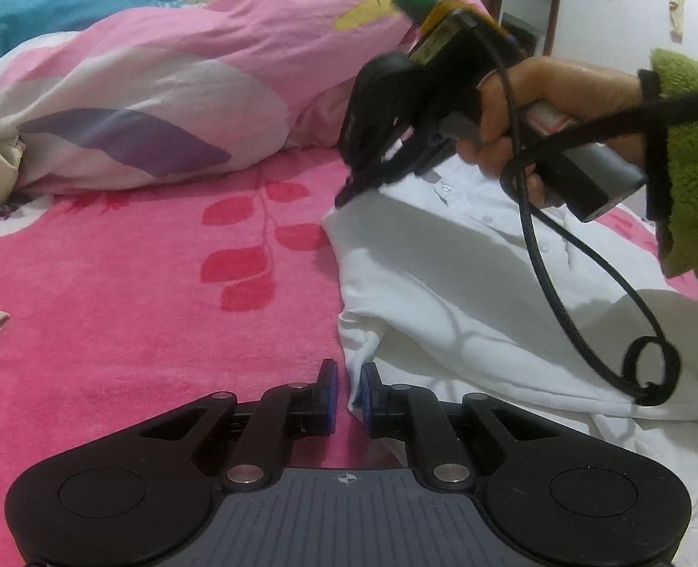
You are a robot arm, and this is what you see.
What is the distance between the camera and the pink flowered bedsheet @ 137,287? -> 18.1 cm
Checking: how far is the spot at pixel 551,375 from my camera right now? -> 15.5 cm
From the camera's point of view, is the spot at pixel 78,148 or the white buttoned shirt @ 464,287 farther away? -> the spot at pixel 78,148
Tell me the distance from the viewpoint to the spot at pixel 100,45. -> 19.8 cm
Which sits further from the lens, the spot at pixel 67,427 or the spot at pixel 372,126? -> the spot at pixel 372,126
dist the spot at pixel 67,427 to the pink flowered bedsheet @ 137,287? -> 10.1 cm
